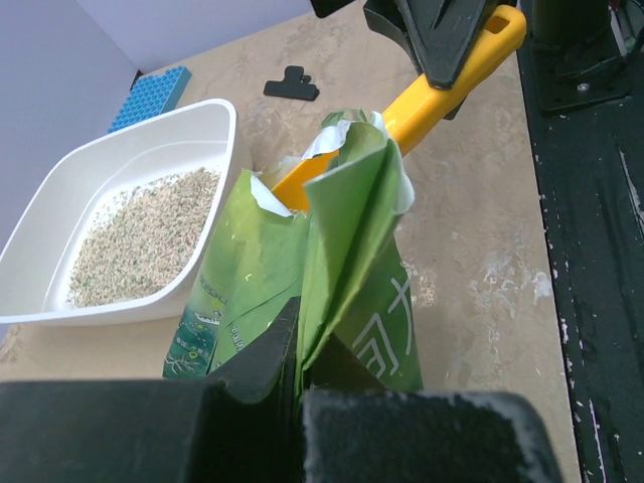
(1) What distance is the litter box seen at (60, 171) from the camera at, in inches?
Solution: Looks like 22.7 in.
(2) Depth of pixel (514, 29) from the viewer, in inches?
Solution: Pixel (514, 29) sits about 8.3 in away.
(3) Can you tell how far the clean litter seen at (141, 231) is from the camera, in inches?
Solution: 21.0 in.
(4) Give me the depth of pixel (342, 83). Use inches.
Solution: Depth: 20.6 in.
(5) How far is pixel (280, 378) from where the picture was taken, in inches?
Solution: It's about 3.1 in away.
(6) How far into the scene is pixel (472, 111), counting from the camera, in inches?
Solution: Estimated at 16.1 in.
(7) Tell me: pixel (482, 297) or pixel (360, 76), which is nearer the camera?
Solution: The closer one is pixel (482, 297).
(8) I want to know how far pixel (513, 366) is from the camera. Use inches.
Solution: Somewhere near 11.0 in.
